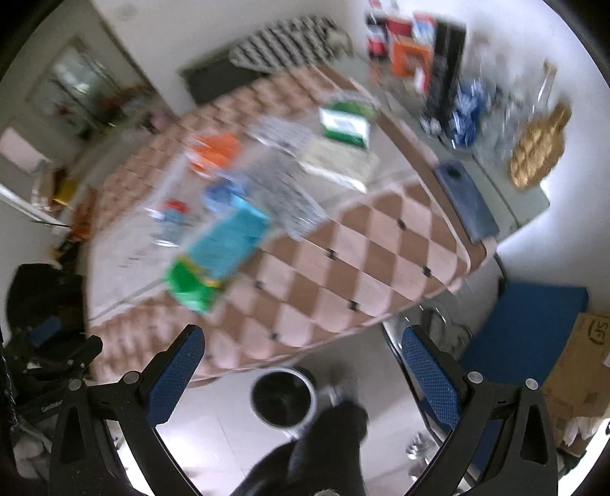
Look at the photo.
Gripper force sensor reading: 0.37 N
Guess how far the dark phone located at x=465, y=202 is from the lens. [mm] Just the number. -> 311
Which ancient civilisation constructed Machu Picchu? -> The Inca civilisation
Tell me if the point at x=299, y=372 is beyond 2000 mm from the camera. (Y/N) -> N
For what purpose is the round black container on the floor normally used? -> It is normally used for holding waste.
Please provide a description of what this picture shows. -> The picture shows a table with a brown and beige diamond-patterned cover, on which lie several colourful packets and other items, seen from above with a dark gripper in the foreground and a black bin on the floor below.
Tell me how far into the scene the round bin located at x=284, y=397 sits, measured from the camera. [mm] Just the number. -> 804
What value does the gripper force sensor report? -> The gripper force sensor reports 0.37 N.
